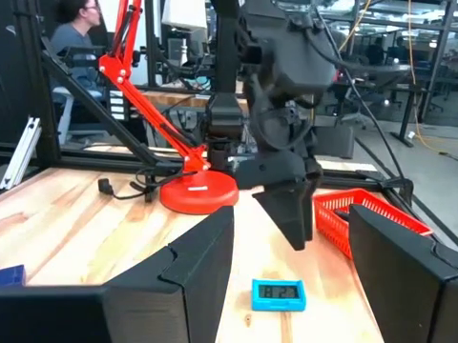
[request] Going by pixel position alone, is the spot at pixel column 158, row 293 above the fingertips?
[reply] No.
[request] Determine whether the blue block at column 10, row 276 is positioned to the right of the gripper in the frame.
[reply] No
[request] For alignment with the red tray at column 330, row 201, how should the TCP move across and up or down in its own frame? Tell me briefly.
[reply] Go 9.3 centimetres to the right and 17.8 centimetres down.
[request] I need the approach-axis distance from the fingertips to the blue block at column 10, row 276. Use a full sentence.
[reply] The blue block at column 10, row 276 lies ahead of the gripper tips, along the gripper axis, by 17.9 centimetres.
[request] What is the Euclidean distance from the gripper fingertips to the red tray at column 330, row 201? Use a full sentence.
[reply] The gap from the gripper tips to the red tray at column 330, row 201 is around 42.4 centimetres.
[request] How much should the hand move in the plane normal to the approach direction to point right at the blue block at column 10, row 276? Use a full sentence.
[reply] Move the gripper 29.4 centimetres to the left and 17.5 centimetres down.
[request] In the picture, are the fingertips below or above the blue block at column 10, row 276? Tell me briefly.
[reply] In the picture, the fingertips are above the blue block at column 10, row 276.
